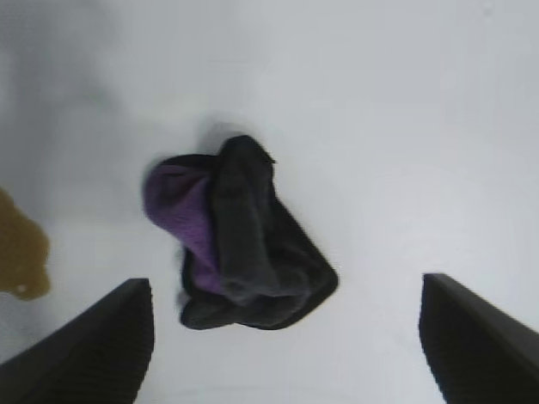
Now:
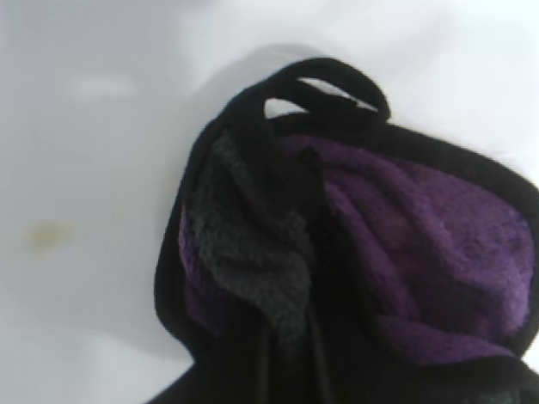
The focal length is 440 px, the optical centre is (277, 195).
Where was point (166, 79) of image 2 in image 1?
out of view
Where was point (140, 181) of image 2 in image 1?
out of view
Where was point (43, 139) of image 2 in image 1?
out of view
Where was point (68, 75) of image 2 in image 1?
out of view
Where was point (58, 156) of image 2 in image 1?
out of view
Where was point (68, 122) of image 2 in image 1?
out of view
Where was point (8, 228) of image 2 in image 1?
out of view
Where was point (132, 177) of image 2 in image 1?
out of view
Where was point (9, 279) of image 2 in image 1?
out of view
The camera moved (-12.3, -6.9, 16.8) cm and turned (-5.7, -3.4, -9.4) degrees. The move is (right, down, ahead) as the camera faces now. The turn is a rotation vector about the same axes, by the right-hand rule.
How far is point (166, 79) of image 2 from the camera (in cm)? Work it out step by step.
In image 1: out of view, so can't triangulate
Depth ≈ 11.9 cm
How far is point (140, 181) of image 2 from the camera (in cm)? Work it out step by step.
In image 1: out of view, so can't triangulate
Depth ≈ 12.4 cm
